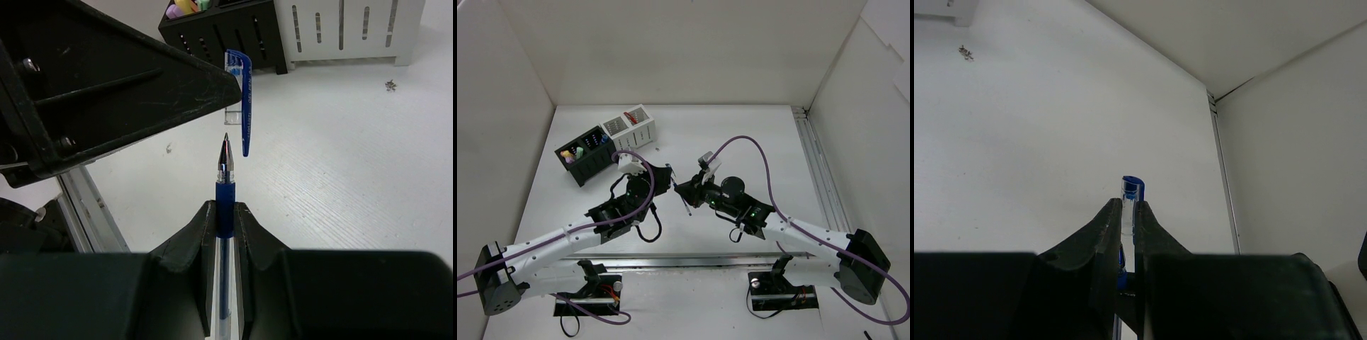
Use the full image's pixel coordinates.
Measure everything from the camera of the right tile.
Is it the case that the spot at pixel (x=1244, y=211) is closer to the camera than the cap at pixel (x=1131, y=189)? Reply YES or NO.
NO

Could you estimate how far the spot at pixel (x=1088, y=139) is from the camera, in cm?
About 46.6 cm

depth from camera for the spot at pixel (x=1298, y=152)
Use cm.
About 71.4 cm

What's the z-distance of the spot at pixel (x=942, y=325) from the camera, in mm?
About 29 mm

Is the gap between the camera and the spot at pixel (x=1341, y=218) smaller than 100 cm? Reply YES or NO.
YES

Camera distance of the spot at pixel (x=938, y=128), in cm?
About 31.8 cm

